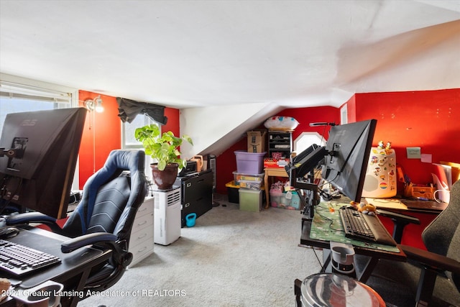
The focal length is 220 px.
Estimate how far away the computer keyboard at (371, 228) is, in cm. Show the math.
Endpoints: (339, 209), (396, 246)
Actual span ≈ 36.1 cm
Span in the image = √((396 - 339)² + (246 - 209)²) = 68 px
Depth = focal length × actual span / span in the image = 220 × 36.1 / 68 = 116.8 cm
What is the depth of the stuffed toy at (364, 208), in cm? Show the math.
Endpoints: (349, 204), (376, 210)
Actual span ≈ 18.0 cm
Span in the image = √((376 - 349)² + (210 - 204)²) = 28 px
Depth = focal length × actual span / span in the image = 220 × 18.0 / 28 = 141.4 cm
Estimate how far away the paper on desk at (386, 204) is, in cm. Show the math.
Endpoints: (367, 202), (404, 204)
Actual span ≈ 31.6 cm
Span in the image = √((404 - 367)² + (204 - 202)²) = 37 px
Depth = focal length × actual span / span in the image = 220 × 31.6 / 37 = 187.9 cm
